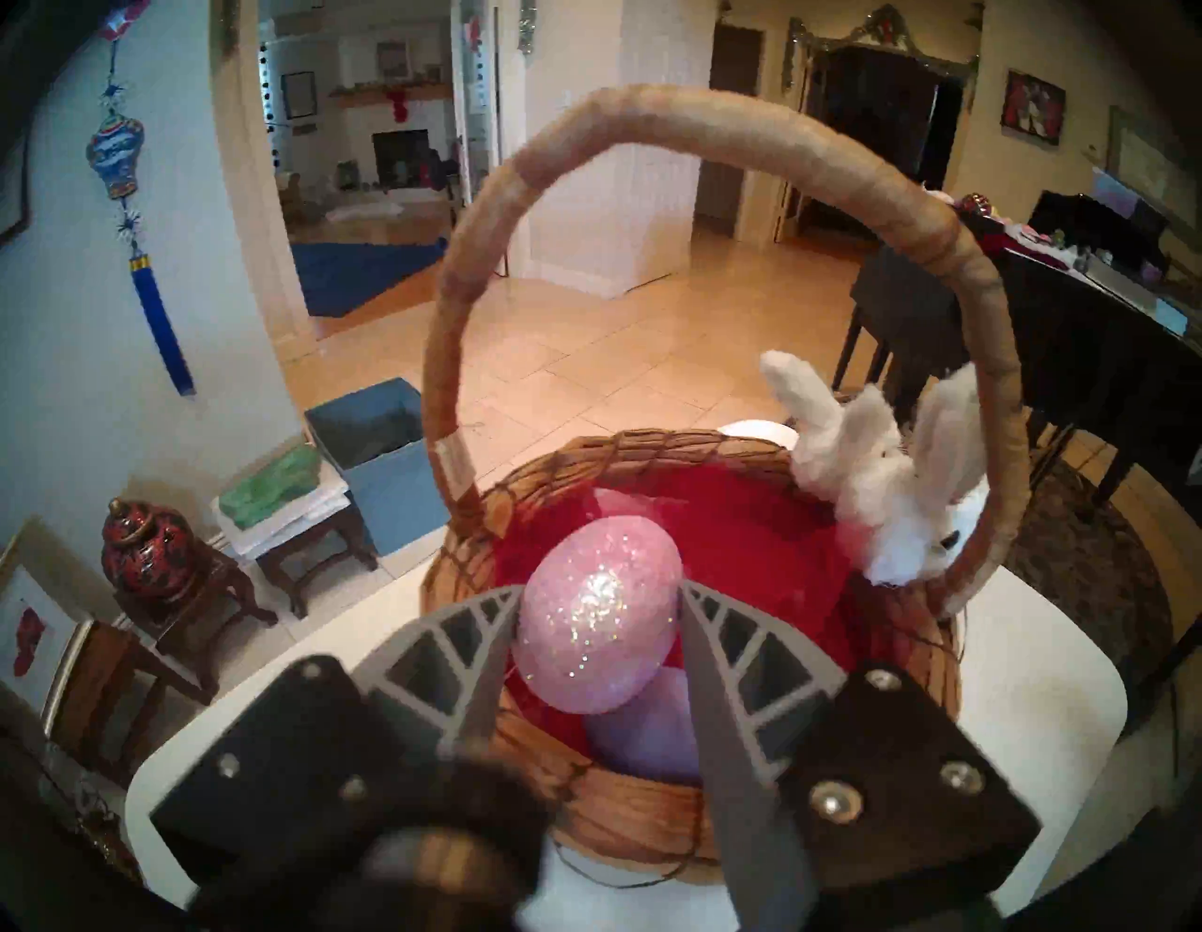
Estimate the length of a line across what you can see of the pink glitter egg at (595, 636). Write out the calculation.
Actual size ≈ 5.4 cm
Opposite edges: (579, 714), (621, 515)
Apparent size = √((621 − 579)² + (714 − 515)²) = 203 px
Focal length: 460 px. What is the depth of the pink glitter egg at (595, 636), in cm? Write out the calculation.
Depth = focal length × actual size / apparent size = 460 × 5.4 / 203 = 12.2 cm
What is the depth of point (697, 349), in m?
2.486
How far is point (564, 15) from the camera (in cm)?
214.9
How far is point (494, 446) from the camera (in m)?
1.744
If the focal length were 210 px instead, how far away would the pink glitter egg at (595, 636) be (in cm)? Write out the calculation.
Depth = focal length × actual size / apparent size = 210 × 5.4 / 203 = 5.6 cm
